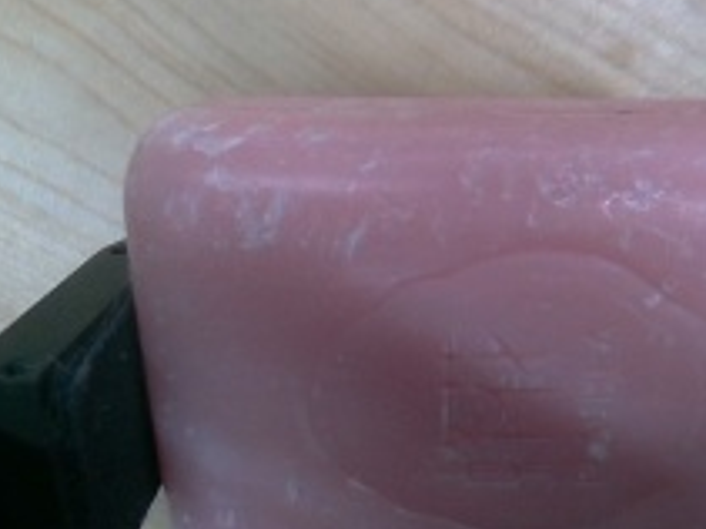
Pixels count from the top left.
Along the camera's viewing axis, point x=446, y=225 is 6.1 cm out.
Point x=634, y=128 is at a depth of 6.0 cm.
Going straight from point x=11, y=343 to point x=366, y=28 covers 6.5 cm.
